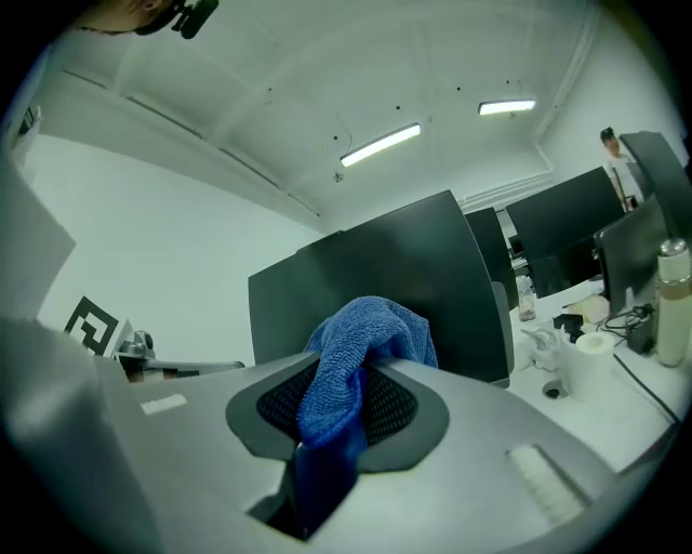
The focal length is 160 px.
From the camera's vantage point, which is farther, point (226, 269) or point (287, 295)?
point (226, 269)

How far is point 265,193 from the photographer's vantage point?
245.5 cm

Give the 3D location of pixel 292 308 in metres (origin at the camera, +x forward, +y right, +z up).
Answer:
(0.347, -0.118, -0.083)

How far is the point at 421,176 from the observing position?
2848 millimetres

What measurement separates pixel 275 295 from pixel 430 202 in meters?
0.382

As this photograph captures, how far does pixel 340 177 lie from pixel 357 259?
8.531ft

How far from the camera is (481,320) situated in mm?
186

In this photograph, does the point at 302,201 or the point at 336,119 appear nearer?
the point at 336,119

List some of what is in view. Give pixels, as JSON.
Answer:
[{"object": "cloth", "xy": [362, 347]}]

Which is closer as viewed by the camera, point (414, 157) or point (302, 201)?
point (414, 157)

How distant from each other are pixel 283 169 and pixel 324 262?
9.981ft

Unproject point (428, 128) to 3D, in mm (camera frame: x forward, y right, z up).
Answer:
(2041, 1393, 2409)

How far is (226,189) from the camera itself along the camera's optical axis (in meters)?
1.775

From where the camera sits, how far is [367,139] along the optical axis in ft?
7.396

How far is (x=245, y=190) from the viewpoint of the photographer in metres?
2.086

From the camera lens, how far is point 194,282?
1015 mm

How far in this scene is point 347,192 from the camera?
11.157ft

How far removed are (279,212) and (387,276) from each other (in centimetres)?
287.0
